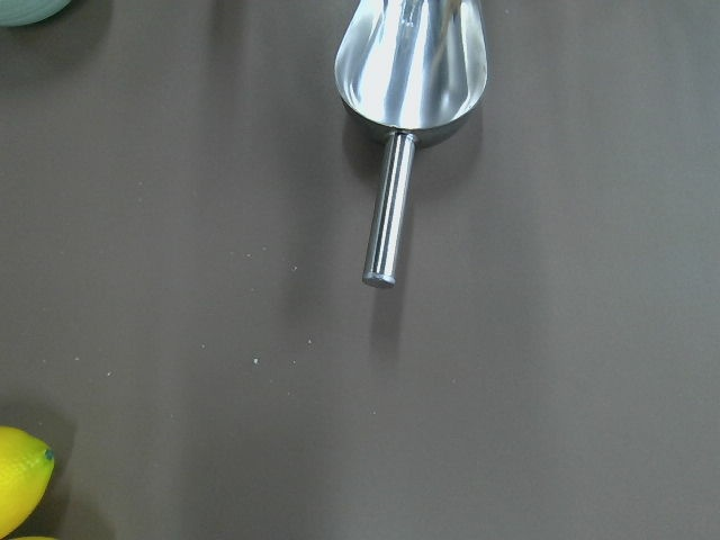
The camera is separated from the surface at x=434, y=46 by 349 millimeters.
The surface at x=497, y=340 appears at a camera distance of 333 millimeters.
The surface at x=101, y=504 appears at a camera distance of 327 millimeters.
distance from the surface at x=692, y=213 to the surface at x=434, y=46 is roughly 203 millimeters
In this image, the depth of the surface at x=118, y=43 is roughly 385 millimeters.
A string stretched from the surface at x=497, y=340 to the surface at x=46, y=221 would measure 318 millimeters.
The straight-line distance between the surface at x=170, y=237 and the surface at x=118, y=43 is 157 millimeters.
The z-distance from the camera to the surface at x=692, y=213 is 342 millimeters.
